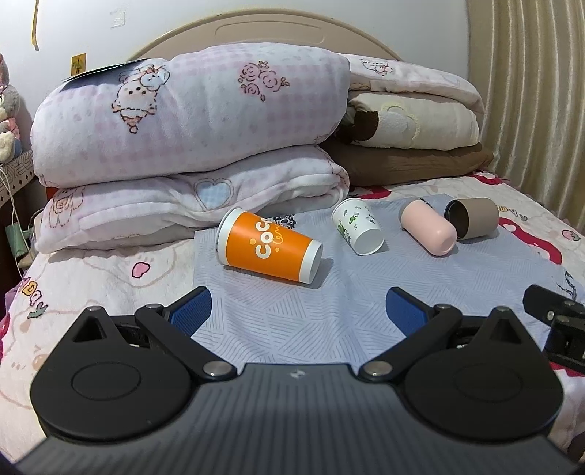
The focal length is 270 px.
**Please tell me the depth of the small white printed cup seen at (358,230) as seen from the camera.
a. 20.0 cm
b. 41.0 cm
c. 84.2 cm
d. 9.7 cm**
b.

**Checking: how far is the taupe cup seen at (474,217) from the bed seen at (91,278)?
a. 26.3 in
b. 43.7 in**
a.

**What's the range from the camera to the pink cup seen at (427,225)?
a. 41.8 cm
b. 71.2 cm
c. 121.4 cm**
a.

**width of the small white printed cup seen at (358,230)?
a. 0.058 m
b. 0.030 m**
a.

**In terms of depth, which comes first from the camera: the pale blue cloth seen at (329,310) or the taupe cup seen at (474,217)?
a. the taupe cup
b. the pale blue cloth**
b.

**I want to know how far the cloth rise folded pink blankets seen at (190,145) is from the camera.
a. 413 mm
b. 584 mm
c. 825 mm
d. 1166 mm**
a.

